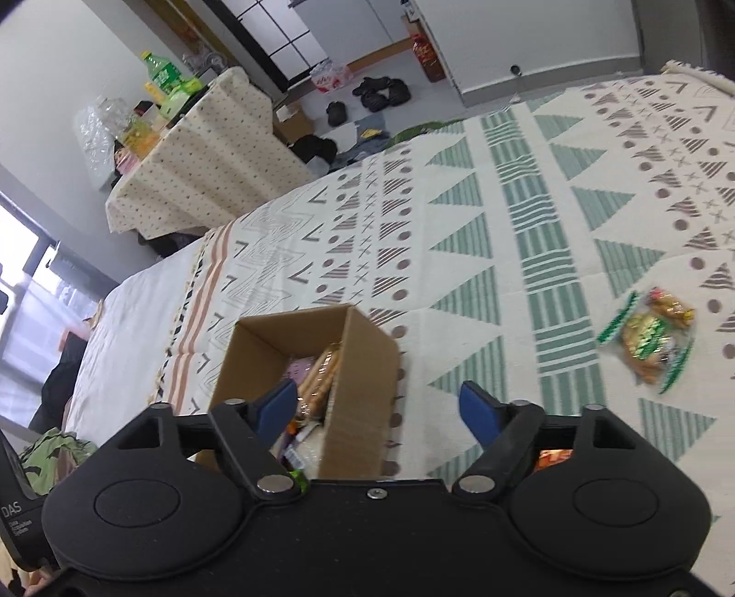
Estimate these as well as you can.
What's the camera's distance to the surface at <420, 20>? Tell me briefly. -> From where the picture was taken, the surface at <420, 20> is about 1147 mm away.
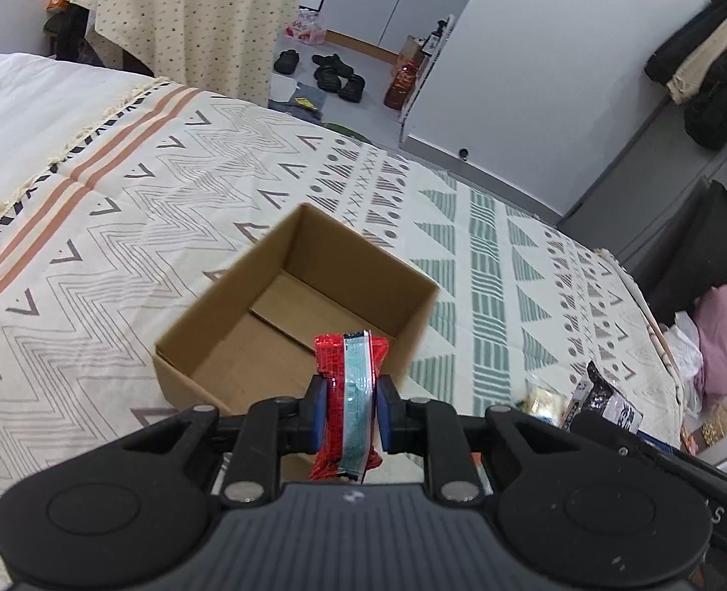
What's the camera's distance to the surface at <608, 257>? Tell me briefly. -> From where the picture was taken, the surface at <608, 257> is about 745 mm away.
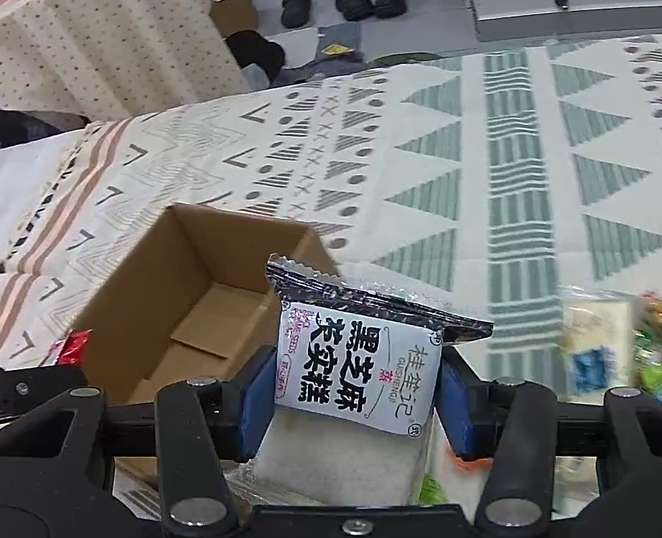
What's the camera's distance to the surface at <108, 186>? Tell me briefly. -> From where the picture was taken, the surface at <108, 186> is about 689 mm away.
